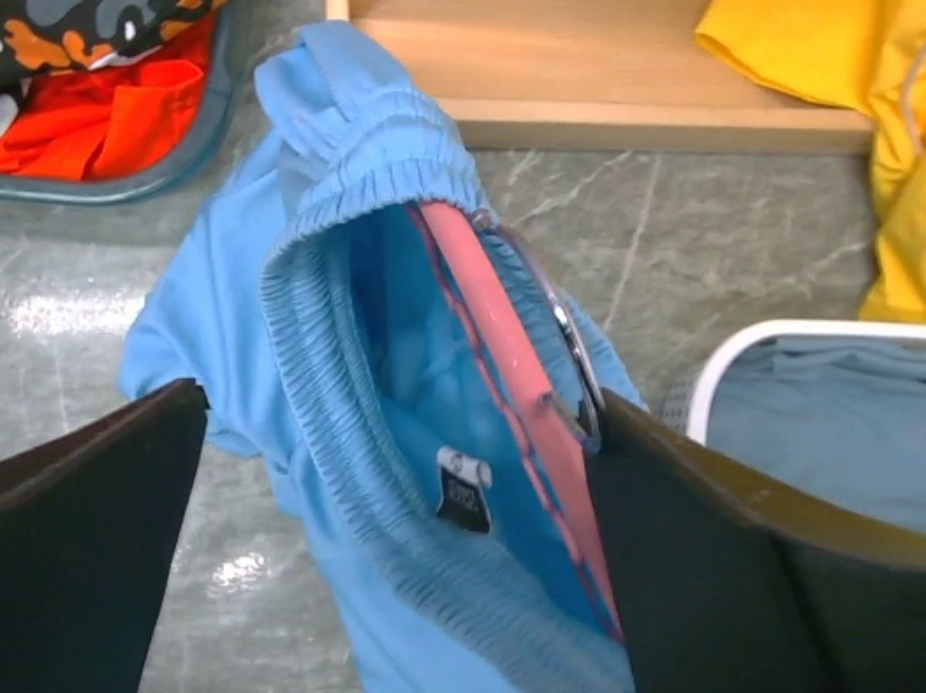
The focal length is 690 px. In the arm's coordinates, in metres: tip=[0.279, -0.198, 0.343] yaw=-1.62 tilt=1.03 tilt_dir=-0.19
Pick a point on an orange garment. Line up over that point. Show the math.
Orange garment: at (102, 124)
Where the gripper would land: (303, 406)
Error right in the picture ≈ -0.126 m
Error up in the picture ≈ 0.164 m
Picture right, in the arm's axes = (cos(yaw), sin(yaw)) = (cos(-1.62), sin(-1.62)) = (-0.049, -0.999)
Picture up, in the arm's axes = (-sin(yaw), cos(yaw)) = (0.999, -0.049)
Move = error right × picture right + error up × picture up = -0.126 × (-0.049, -0.999) + 0.164 × (0.999, -0.049) = (0.170, 0.118) m
New position = tip + move = (0.279, -0.198) + (0.170, 0.118) = (0.449, -0.080) m
Distance to move = √(0.170² + 0.118²) = 0.207 m
Lined up before moving (within 0.02 m)? 0.207 ≥ 0.02, so no
